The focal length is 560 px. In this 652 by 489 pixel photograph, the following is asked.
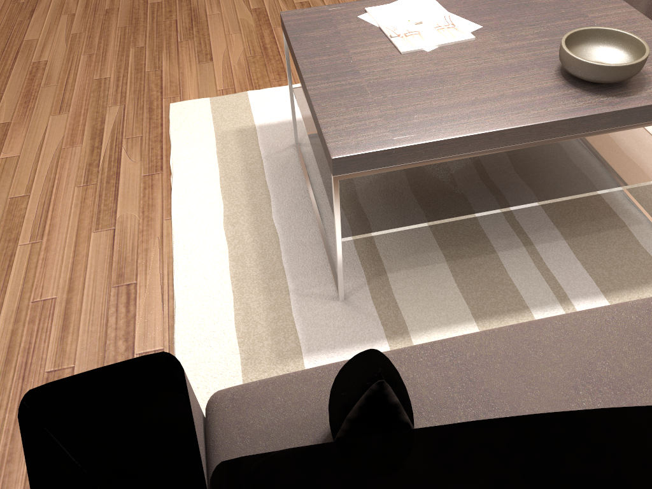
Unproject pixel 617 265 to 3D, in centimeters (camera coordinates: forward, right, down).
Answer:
(180, 93, 7)

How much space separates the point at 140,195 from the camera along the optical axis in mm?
2173

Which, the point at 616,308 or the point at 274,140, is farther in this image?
the point at 274,140

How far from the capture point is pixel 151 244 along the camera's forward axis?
6.51 feet

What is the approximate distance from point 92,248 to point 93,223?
13 cm

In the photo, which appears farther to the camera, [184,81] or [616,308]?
[184,81]

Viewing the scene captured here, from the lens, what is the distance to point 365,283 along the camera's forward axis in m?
1.80

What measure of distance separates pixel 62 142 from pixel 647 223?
232cm

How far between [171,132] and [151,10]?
4.40 ft

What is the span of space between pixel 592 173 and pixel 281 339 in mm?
1060

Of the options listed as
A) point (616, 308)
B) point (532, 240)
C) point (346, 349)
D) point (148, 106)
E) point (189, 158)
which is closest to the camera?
point (616, 308)

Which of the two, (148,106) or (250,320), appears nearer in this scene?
(250,320)

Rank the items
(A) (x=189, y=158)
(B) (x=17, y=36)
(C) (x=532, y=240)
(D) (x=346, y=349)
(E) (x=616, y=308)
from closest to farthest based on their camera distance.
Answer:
(E) (x=616, y=308) → (D) (x=346, y=349) → (C) (x=532, y=240) → (A) (x=189, y=158) → (B) (x=17, y=36)

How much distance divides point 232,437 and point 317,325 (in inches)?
31.9

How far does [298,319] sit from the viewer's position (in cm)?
171

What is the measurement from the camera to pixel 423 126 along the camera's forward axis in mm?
1427

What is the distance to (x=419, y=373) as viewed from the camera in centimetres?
94

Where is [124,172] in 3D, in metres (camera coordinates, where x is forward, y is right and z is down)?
(2.28, -0.81, -0.29)

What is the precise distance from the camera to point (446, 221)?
1.61 m

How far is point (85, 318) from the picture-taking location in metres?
1.77

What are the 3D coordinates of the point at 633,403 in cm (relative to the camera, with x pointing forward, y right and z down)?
(87, 47, 24)

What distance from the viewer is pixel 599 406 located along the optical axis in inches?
34.2

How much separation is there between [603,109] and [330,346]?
0.97 metres
